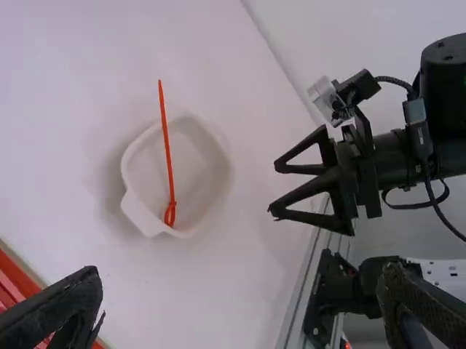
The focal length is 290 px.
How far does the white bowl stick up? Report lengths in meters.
0.042
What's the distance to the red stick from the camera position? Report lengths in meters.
0.399
